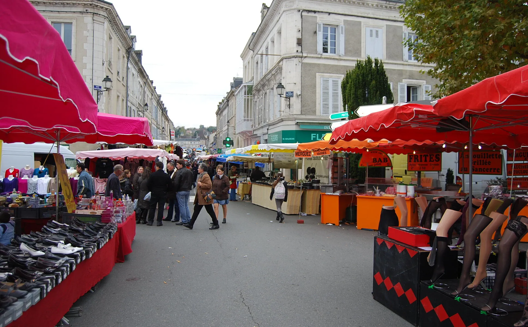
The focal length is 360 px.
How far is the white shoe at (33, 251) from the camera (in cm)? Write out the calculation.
Edge pixels: (20, 244), (44, 255)
Actual size across the view ≈ 27.3 cm
Apparent size = √((44 - 20)² + (255 - 244)²) = 26 px
Distance = focal length × actual size / apparent size = 360 × 27.3 / 26 = 378.0 cm
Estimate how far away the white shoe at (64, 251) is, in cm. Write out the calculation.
Edge pixels: (50, 250), (77, 250)
Actual size across the view ≈ 29.7 cm
Apparent size = 77 - 50 = 27 px
Distance = focal length × actual size / apparent size = 360 × 29.7 / 27 = 396.0 cm
